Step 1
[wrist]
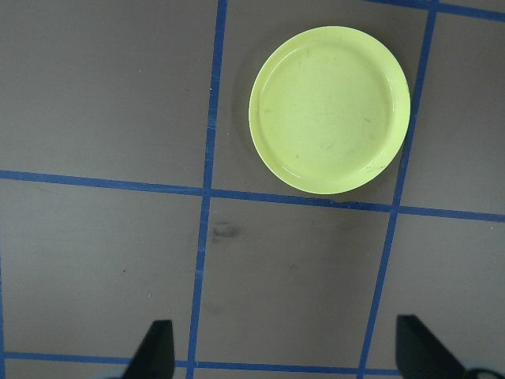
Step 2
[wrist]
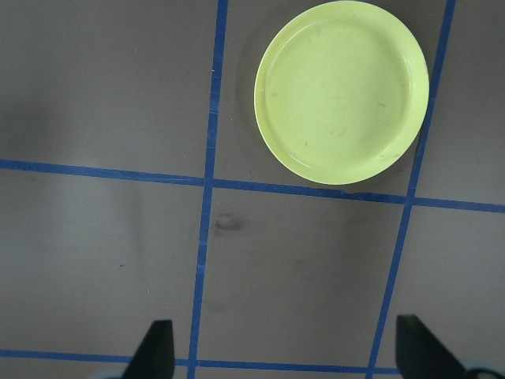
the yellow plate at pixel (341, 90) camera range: 39.2 centimeters
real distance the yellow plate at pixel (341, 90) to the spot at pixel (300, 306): 26.5 centimeters
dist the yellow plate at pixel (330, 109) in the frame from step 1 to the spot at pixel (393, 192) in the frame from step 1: 13.3 centimeters
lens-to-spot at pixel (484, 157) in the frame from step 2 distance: 42.6 centimeters
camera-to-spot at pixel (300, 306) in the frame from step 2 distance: 45.8 centimeters
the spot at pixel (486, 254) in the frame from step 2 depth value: 45.9 centimeters
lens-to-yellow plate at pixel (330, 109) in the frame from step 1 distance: 42.4 centimeters
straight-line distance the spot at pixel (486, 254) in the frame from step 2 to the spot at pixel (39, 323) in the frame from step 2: 55.9 centimeters
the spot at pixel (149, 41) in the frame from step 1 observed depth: 39.6 centimeters
